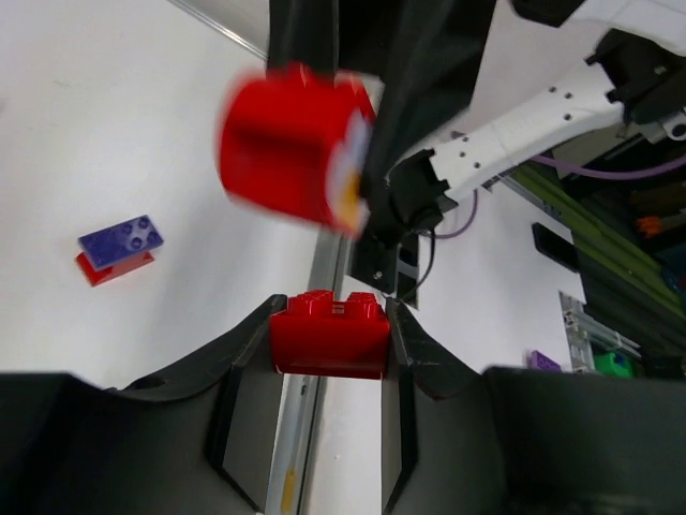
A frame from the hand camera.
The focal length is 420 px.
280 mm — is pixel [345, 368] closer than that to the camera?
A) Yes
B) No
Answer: A
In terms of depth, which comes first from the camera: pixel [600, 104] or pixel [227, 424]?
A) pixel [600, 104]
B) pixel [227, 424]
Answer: B
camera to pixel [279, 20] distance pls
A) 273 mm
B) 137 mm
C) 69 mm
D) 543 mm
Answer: B
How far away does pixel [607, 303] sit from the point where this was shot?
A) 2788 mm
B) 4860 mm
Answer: A
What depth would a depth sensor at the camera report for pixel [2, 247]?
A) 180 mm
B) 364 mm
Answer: B
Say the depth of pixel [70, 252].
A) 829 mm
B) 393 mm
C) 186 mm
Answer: B
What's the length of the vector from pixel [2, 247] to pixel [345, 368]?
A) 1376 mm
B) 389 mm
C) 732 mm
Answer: B
